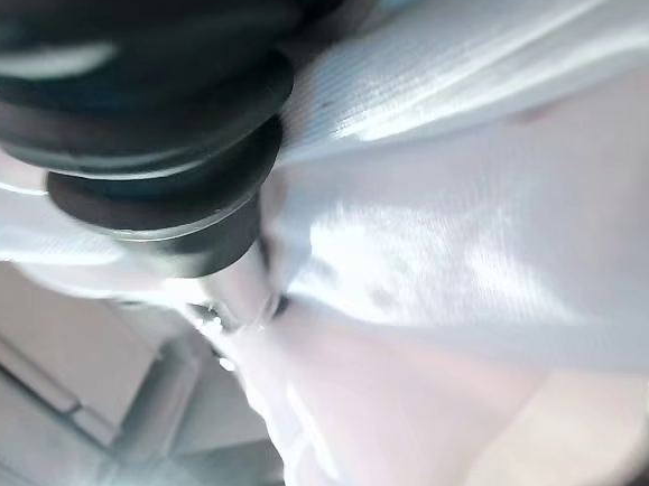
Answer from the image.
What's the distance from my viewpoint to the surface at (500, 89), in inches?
2.7 in
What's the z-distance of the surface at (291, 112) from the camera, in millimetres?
70 mm
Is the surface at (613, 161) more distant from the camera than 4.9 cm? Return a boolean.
true
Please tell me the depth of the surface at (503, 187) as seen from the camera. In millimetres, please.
80 mm
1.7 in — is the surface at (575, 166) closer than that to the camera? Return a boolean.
false
